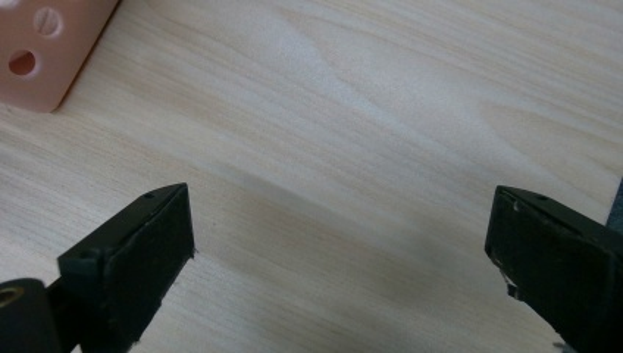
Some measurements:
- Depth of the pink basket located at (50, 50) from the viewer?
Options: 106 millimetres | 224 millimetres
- 106 millimetres
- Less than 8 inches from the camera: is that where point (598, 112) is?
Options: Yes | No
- Yes
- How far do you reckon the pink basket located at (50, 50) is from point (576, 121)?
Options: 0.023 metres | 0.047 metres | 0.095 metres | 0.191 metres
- 0.191 metres
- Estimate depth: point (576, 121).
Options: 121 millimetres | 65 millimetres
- 121 millimetres
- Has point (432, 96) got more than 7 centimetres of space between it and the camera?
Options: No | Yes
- Yes
